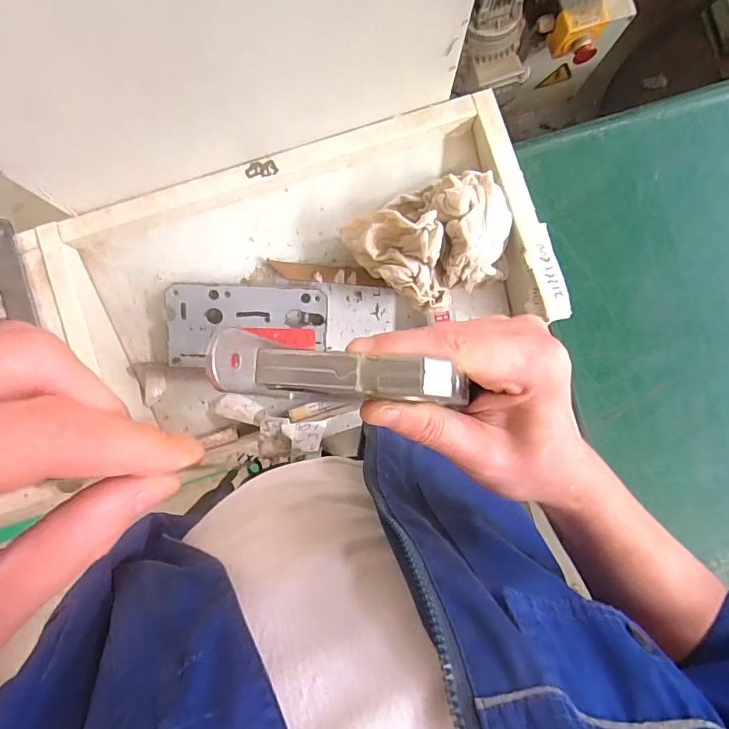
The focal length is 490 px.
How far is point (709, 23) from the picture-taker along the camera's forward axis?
163.5 centimetres

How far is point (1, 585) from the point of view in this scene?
0.129 metres

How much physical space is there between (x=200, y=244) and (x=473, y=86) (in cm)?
68.7

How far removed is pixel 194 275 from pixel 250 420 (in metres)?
0.143

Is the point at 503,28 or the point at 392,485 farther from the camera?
the point at 503,28

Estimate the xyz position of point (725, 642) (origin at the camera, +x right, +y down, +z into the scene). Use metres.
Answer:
(0.200, 0.154, 0.269)

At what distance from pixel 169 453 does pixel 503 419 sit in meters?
0.143

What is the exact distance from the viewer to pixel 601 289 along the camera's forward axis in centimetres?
66.9

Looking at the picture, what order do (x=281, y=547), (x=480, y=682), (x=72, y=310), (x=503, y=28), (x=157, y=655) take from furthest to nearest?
1. (x=503, y=28)
2. (x=72, y=310)
3. (x=281, y=547)
4. (x=157, y=655)
5. (x=480, y=682)

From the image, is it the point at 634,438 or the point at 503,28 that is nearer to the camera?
the point at 634,438

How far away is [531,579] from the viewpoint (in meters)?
0.237

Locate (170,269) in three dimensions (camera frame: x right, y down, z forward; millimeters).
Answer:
(-175, -86, 440)

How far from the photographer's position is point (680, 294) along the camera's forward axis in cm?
67.3

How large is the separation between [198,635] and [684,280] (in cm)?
72.9

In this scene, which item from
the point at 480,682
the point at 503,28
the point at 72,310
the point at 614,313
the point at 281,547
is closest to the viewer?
the point at 480,682

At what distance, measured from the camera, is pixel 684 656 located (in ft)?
0.891

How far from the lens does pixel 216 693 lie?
185mm

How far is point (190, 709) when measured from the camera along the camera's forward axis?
179 mm

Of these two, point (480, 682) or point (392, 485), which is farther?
point (392, 485)

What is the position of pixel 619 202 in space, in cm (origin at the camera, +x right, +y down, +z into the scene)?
(35.0, -22.3, 66.8)

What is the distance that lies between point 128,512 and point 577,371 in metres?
0.647

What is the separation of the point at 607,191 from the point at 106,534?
72.2 centimetres

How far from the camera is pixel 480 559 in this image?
0.251 m
